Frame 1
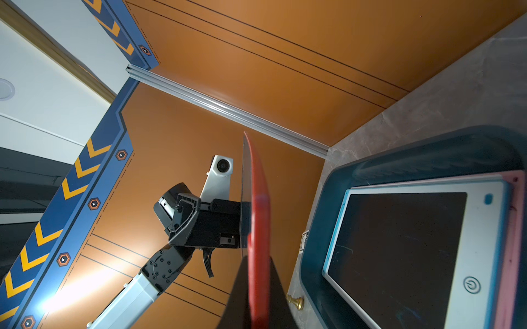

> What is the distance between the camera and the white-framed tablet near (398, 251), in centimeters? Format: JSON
{"answer_cm": 24.2}
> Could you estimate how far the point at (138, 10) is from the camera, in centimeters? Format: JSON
{"answer_cm": 51.6}
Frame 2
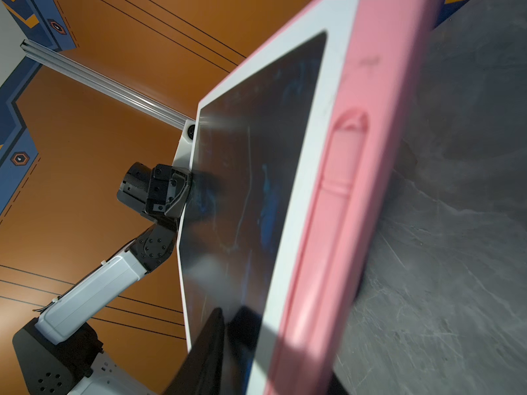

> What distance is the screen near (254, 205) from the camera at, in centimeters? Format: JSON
{"answer_cm": 8.6}
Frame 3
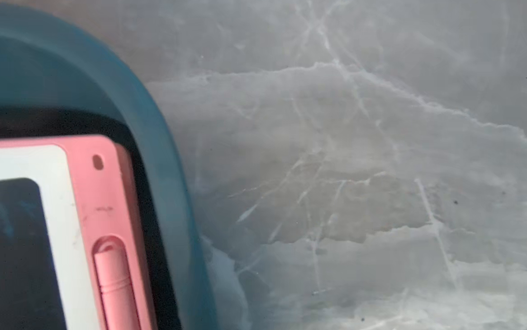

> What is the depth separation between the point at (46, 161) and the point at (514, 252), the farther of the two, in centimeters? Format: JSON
{"answer_cm": 4.4}
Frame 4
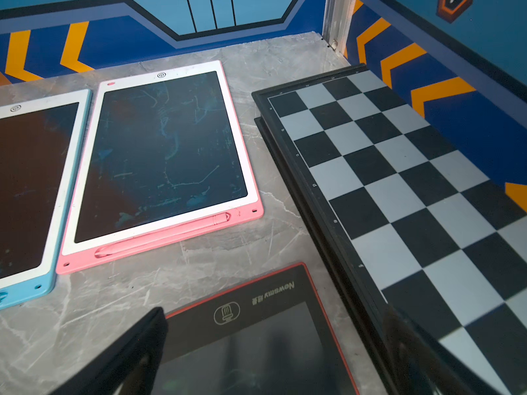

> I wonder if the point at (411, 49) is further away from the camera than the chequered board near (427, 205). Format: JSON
{"answer": true}
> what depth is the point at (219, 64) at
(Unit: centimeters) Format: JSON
{"answer_cm": 36.5}
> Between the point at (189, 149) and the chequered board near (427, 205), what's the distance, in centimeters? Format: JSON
{"answer_cm": 25.3}
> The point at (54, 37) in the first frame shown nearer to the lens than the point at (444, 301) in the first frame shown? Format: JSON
{"answer": false}
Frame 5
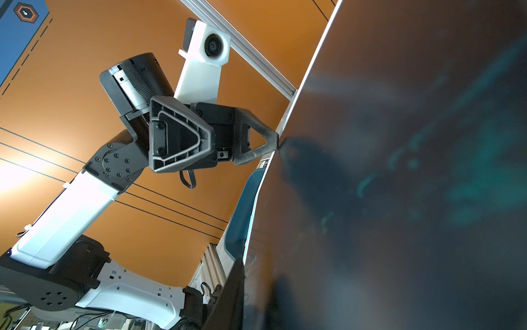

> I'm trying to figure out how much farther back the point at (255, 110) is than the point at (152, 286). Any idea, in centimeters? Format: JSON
{"answer_cm": 40.7}
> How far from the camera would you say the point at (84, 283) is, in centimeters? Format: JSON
{"answer_cm": 31.9}
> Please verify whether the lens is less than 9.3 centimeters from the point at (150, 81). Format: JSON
{"answer": false}
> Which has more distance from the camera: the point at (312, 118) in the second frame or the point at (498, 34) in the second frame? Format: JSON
{"answer": "point at (498, 34) in the second frame"}
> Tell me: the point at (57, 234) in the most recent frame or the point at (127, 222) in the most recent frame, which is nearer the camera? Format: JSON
{"answer": "point at (57, 234) in the most recent frame"}
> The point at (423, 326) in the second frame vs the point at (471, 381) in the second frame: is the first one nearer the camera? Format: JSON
{"answer": false}
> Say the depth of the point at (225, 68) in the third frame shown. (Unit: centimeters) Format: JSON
{"answer_cm": 15.3}
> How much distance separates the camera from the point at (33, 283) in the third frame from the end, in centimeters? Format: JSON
{"answer_cm": 9.1}
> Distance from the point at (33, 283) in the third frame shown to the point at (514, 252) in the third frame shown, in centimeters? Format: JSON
{"answer_cm": 19.3}
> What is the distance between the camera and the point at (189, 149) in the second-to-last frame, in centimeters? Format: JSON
{"answer_cm": 27.3}
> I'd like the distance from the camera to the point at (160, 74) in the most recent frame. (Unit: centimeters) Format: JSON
{"answer_cm": 24.3}
